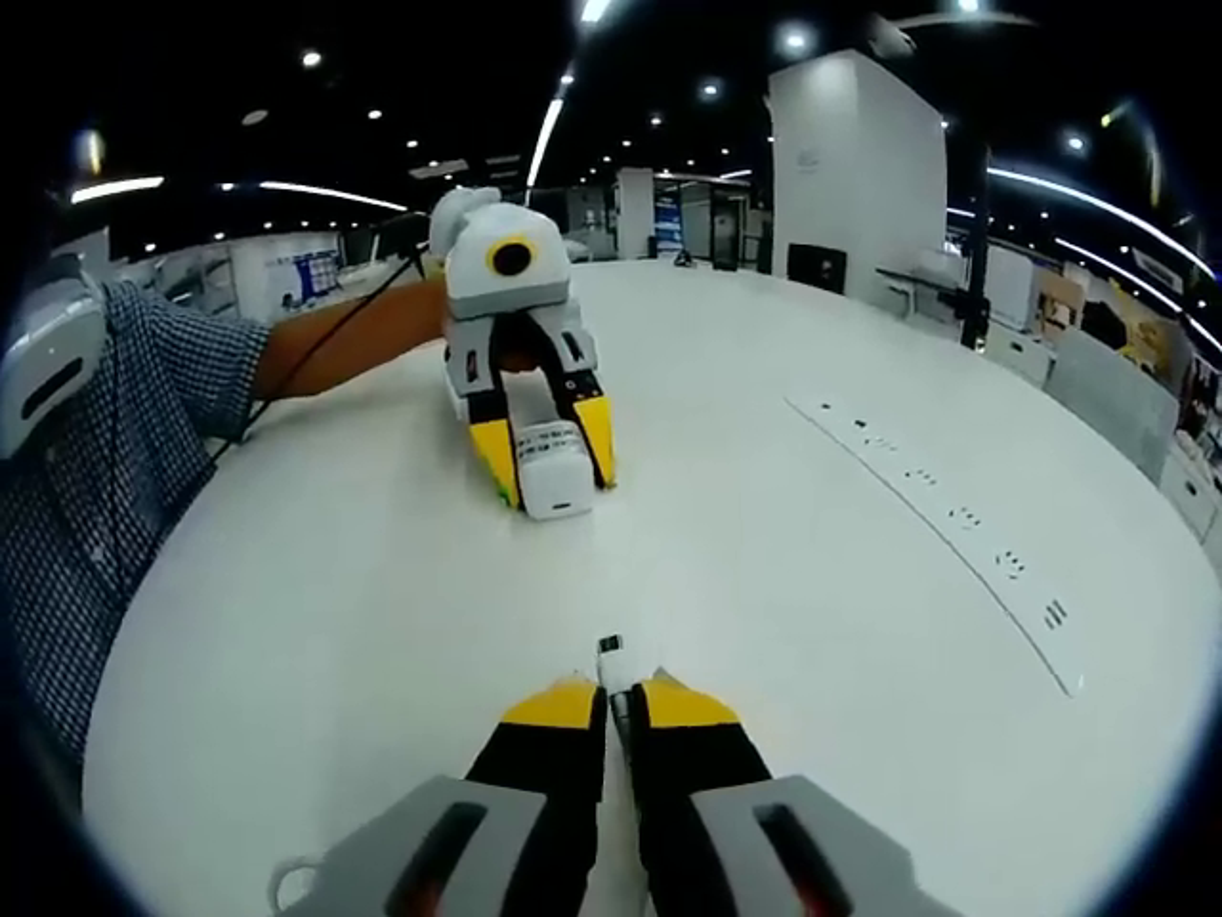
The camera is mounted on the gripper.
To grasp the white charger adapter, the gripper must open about 3.5 centimetres.
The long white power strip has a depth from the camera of 22.0 centimetres.
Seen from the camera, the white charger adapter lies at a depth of 19.1 centimetres.
